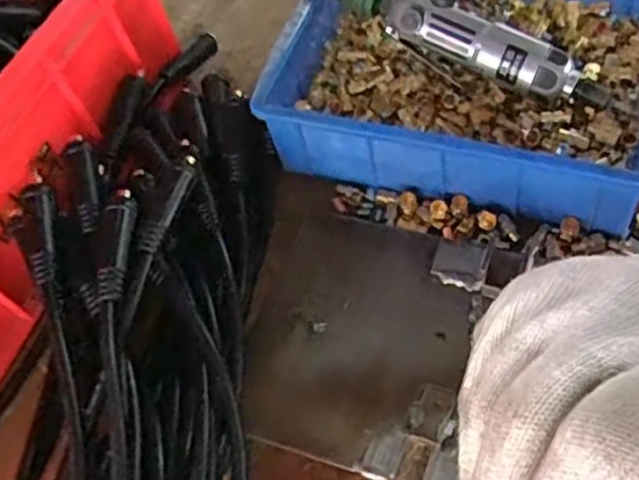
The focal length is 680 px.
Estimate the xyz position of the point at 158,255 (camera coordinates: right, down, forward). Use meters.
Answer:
(-0.103, 0.010, 0.464)

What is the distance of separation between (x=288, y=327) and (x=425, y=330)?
0.307 ft

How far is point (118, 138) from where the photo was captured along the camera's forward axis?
571 millimetres

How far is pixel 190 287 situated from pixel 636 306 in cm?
33.2

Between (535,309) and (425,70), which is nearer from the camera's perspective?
(535,309)

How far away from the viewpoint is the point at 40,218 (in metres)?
0.475

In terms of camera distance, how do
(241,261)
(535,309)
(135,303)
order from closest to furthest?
(535,309) < (135,303) < (241,261)

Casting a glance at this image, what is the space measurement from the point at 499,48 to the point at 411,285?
184mm

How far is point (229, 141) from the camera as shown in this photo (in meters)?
0.540

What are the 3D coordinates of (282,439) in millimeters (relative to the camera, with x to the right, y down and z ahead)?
(-22, 125, 439)

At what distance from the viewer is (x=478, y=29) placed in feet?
1.607

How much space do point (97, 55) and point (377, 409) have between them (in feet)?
1.091

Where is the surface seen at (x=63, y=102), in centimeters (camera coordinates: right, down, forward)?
(-17.9, -9.8, 51.5)

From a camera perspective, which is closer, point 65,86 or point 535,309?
point 535,309

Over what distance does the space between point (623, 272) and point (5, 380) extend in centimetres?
45.7

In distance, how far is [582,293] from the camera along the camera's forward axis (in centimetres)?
19.4

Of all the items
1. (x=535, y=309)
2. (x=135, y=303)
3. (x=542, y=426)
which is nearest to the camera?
(x=542, y=426)

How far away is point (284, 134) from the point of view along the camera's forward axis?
512 millimetres

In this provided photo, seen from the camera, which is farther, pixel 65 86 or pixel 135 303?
pixel 65 86

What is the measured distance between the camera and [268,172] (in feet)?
1.794

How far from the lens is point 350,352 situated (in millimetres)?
456

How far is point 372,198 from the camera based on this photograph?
532 mm

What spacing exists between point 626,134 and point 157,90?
0.381 meters
